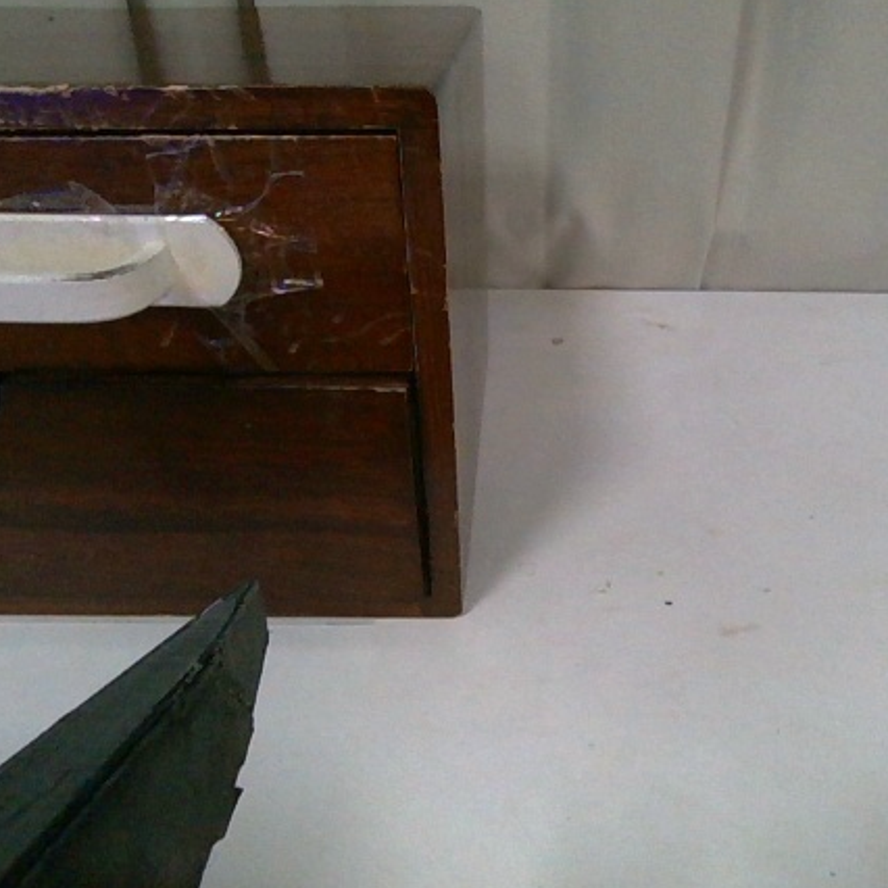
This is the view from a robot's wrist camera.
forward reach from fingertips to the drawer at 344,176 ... 7 inches.
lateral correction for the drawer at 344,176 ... Left.
